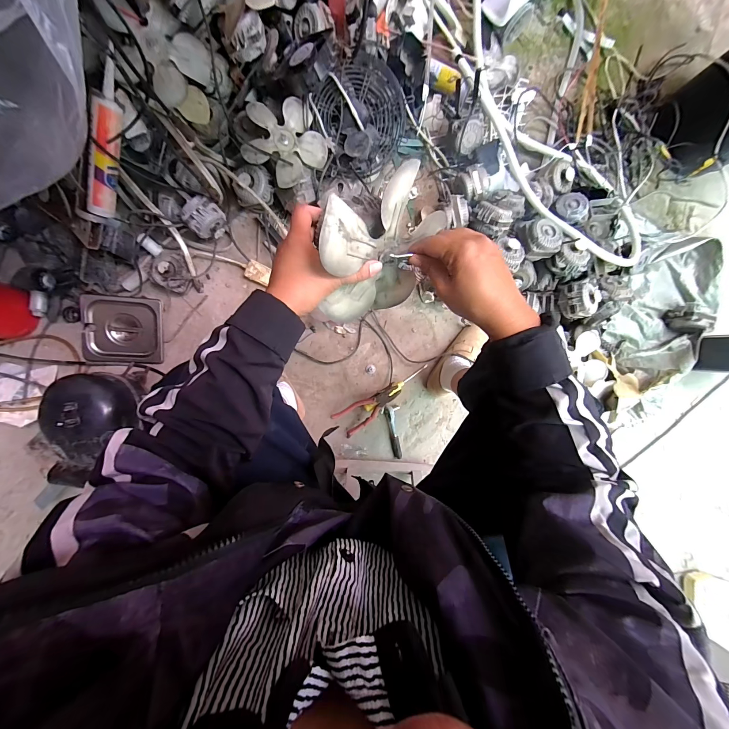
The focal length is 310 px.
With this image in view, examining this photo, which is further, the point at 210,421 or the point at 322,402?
the point at 322,402

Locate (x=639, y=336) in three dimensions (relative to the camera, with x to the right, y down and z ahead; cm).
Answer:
(78.8, -8.0, 87.9)

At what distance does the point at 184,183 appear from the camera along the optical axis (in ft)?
2.266

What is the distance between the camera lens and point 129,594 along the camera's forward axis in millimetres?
148

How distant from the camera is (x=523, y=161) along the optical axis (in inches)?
33.49

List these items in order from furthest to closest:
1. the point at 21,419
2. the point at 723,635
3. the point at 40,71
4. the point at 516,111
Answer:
the point at 723,635
the point at 516,111
the point at 21,419
the point at 40,71

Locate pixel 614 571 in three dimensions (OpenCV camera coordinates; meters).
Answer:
(0.175, 0.145, 0.215)

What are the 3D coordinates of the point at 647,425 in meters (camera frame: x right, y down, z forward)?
(0.828, 0.179, 0.898)

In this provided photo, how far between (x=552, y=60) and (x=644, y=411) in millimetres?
1024

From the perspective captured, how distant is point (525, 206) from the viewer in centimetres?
79.3

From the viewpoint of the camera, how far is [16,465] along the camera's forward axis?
2.418ft

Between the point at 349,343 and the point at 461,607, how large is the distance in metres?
0.688

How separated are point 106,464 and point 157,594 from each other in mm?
165

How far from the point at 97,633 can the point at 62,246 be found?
92.2cm

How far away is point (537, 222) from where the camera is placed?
2.358ft

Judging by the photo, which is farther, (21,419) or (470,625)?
(21,419)

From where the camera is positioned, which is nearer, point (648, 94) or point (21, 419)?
point (21, 419)

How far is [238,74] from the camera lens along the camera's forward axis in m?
0.684

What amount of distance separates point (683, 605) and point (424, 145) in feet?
3.112

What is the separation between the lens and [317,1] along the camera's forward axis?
25.05 inches

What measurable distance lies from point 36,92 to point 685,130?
1.424m

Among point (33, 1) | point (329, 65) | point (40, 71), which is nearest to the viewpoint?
point (33, 1)

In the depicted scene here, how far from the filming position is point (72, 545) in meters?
0.208
